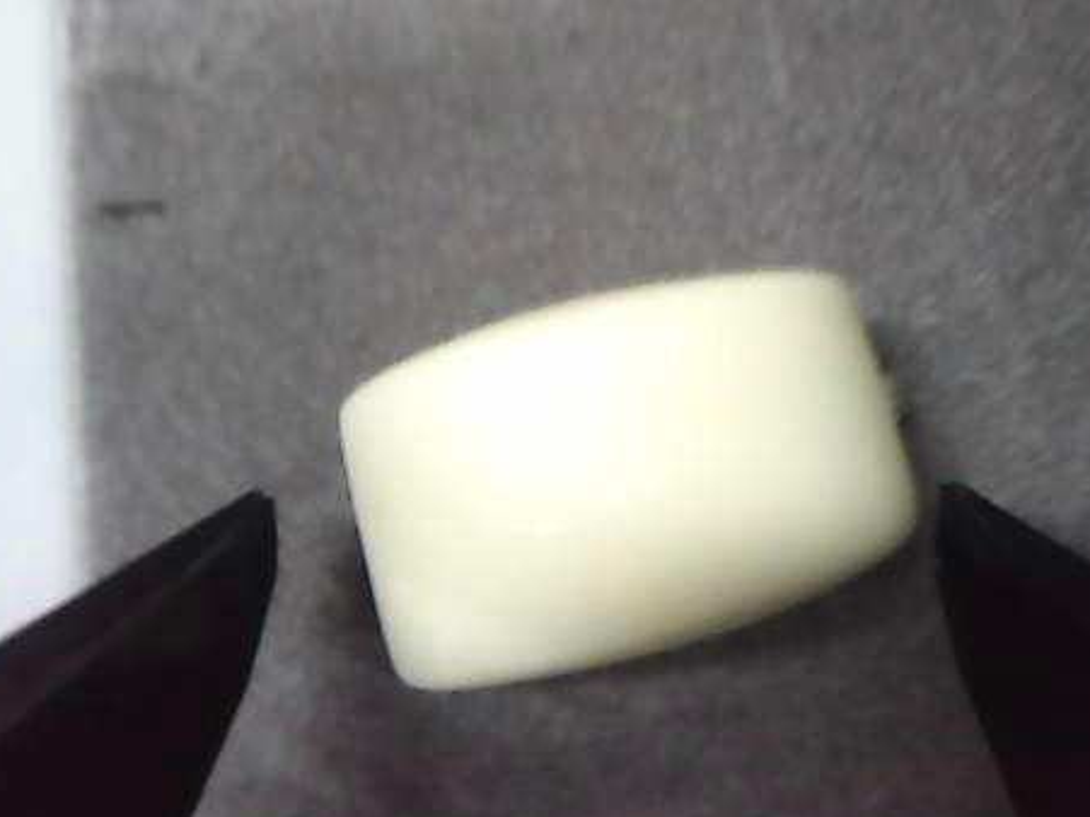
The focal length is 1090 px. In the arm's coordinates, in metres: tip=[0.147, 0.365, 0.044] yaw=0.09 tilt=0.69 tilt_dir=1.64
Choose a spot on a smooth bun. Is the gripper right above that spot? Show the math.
Smooth bun: at (624, 467)
Where the gripper would land: (615, 526)
Error right in the picture ≈ 0.000 m
Error up in the picture ≈ 0.004 m
Picture right, in the arm's axes = (cos(yaw), sin(yaw)) = (cos(0.09), sin(0.09)) = (0.996, 0.090)
Picture up, in the arm's axes = (-sin(yaw), cos(yaw)) = (-0.090, 0.996)
Move = error right * picture right + error up * picture up = 0.000 * (0.996, 0.090) + 0.004 * (-0.090, 0.996) = (0.000, 0.004) m
Target = tip + move = (0.147, 0.365) + (0.000, 0.004) = (0.147, 0.369) m
Distance to move = sqrt(0.000^2 + 0.004^2) = 0.004 m
Lined up (within 0.02 m)? 0.004 < 0.02, so yes
